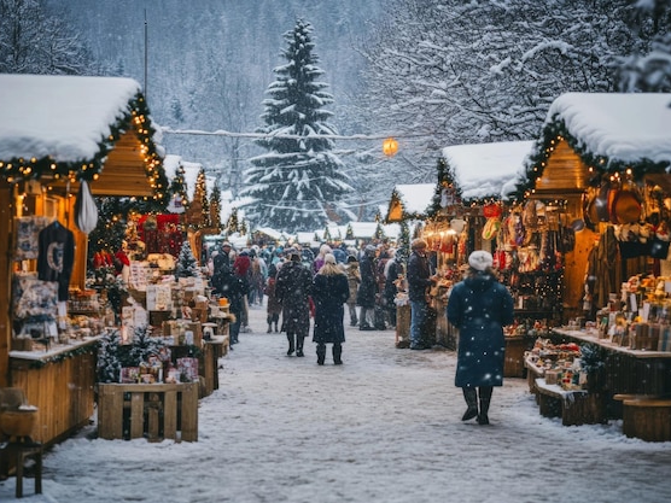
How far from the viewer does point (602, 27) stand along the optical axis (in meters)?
23.8

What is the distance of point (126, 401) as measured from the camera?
10.8 m

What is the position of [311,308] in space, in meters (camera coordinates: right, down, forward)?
(-0.64, 1.55, 29.42)

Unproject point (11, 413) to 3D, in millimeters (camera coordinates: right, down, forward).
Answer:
(-2472, 1234, 8210)

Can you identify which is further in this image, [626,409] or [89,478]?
[626,409]

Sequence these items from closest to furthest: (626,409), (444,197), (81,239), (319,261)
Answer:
1. (626,409)
2. (81,239)
3. (444,197)
4. (319,261)

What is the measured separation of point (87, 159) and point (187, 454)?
2.96m

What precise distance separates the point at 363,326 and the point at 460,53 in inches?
291

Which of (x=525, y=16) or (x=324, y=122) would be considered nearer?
(x=525, y=16)

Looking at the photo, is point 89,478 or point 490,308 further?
point 490,308

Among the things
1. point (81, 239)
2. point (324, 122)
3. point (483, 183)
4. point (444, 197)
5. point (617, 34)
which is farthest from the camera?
point (324, 122)

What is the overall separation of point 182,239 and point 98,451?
10.0 m

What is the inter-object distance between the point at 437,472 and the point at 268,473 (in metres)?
1.45

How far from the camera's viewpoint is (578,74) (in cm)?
2444

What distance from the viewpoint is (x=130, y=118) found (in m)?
10.3

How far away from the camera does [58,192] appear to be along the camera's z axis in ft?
41.7

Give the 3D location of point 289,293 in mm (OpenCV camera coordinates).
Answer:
(-875, 795, 20291)

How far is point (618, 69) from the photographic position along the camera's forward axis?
5.17 meters

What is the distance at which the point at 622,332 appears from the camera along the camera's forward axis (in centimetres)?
1165

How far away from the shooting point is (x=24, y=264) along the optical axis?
1131 centimetres

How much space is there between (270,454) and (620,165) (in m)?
4.24

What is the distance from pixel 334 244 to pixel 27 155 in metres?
37.0

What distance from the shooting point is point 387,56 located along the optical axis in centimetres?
3189
